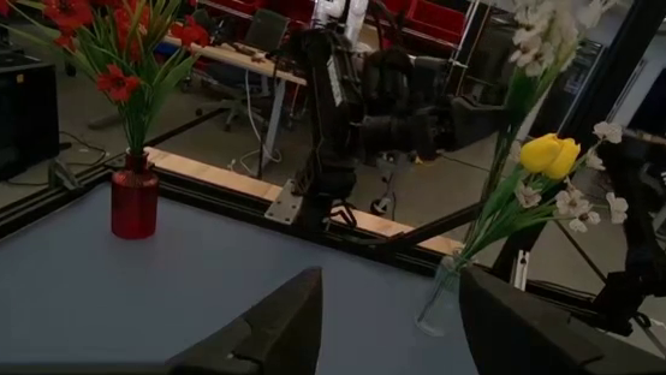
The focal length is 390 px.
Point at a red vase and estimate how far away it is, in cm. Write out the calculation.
Location: (134, 180)
Endpoints: (135, 155), (135, 238)
Size in pixels = 238 - 155 = 83 px
Real size ≈ 12.2 cm
Depth = focal length · real size / size in pixels = 390 · 12.2 / 83 = 57.3 cm
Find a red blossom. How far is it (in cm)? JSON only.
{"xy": [118, 84], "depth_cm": 37.0}
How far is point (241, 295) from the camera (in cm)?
53.4
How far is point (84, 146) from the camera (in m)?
2.508
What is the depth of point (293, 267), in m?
0.625
